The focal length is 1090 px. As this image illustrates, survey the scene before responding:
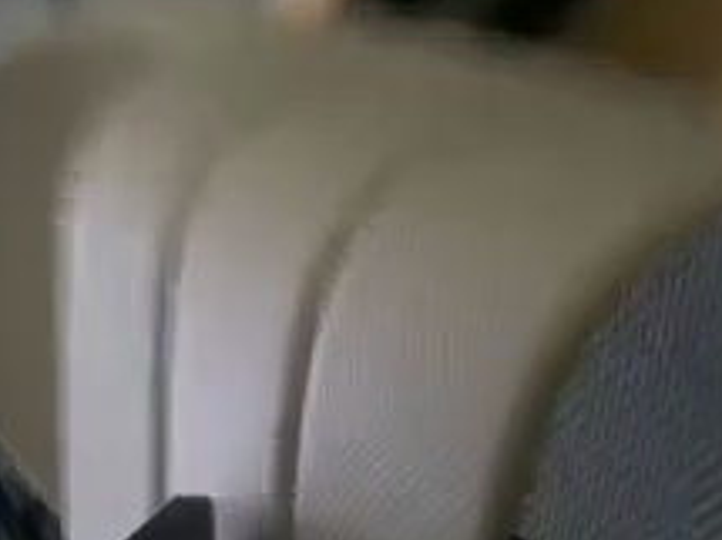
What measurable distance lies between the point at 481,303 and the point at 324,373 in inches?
0.66

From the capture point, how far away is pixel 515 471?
0.08m

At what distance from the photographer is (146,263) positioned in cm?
11.6

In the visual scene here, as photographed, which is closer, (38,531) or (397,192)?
(397,192)

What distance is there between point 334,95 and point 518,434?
0.04 meters

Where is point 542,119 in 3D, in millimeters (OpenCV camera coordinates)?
(16, -13, 101)

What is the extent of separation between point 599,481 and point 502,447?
0.206ft

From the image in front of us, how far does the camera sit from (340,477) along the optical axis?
0.09 meters

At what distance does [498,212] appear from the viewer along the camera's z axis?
90 millimetres

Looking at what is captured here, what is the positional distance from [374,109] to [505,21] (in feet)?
0.18

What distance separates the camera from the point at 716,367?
137 millimetres

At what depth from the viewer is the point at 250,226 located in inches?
4.11

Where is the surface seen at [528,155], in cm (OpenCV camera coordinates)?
(1.4, -0.9, 9.5)

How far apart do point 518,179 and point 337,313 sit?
1.9cm

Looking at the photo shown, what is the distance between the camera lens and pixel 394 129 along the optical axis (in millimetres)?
104

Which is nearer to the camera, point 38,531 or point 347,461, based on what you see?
point 347,461

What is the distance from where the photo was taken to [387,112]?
4.24 inches

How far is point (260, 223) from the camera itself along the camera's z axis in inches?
4.08

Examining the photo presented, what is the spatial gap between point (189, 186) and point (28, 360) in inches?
2.43

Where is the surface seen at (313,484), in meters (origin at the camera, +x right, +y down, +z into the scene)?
(-0.004, 0.019, 0.096)
